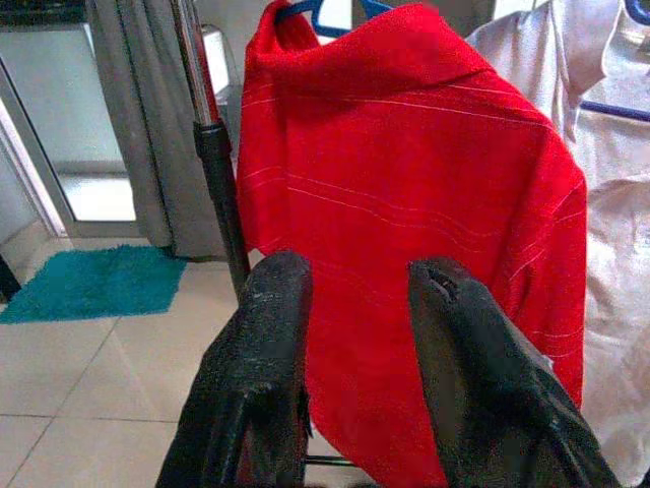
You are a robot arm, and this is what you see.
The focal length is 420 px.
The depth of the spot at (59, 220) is 1368 millimetres.
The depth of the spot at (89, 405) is 902 millimetres.
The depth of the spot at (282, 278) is 78 millimetres.
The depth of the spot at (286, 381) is 61 millimetres.
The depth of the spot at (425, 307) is 82 millimetres.
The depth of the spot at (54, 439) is 851 millimetres.
